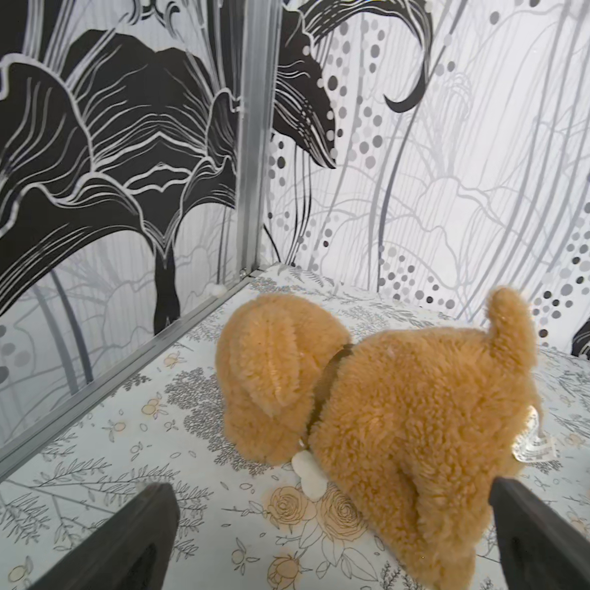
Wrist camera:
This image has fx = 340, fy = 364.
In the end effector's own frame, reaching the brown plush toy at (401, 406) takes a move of 4cm right, 5cm down and 9cm forward.
